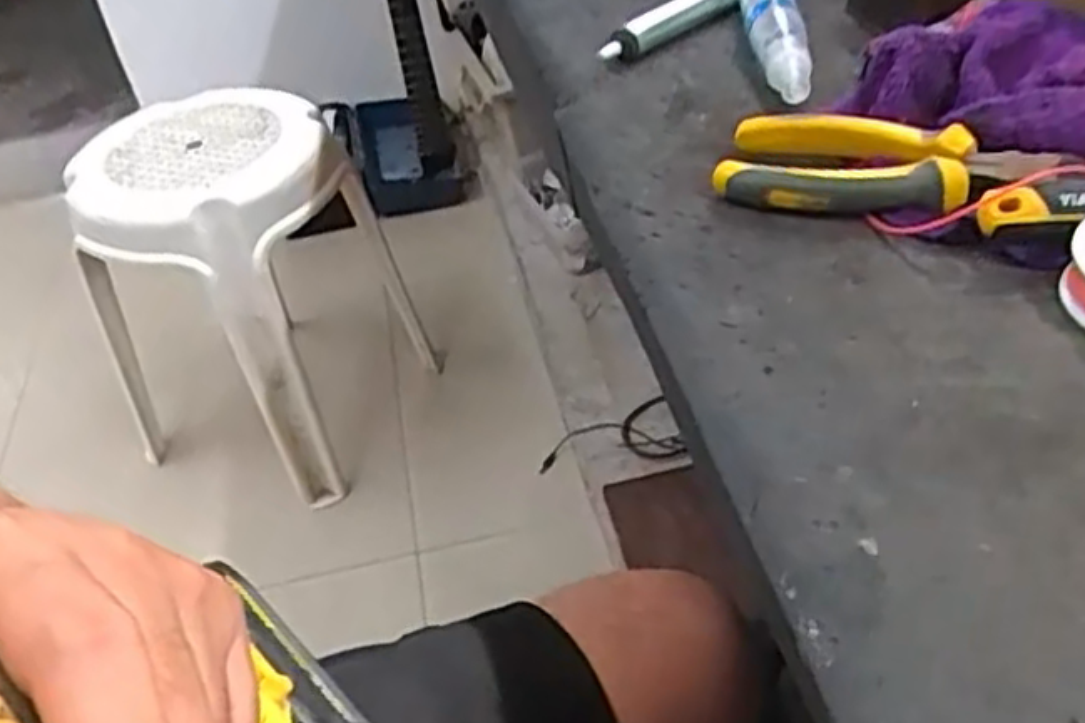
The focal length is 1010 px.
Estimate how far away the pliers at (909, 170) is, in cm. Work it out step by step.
Edge pixels: (717, 162), (1063, 162)
True size across the line of sight ~ 15.0 cm
Apparent size = 1063 - 717 = 346 px
Depth = focal length * true size / apparent size = 1010 * 15.0 / 346 = 43.8 cm
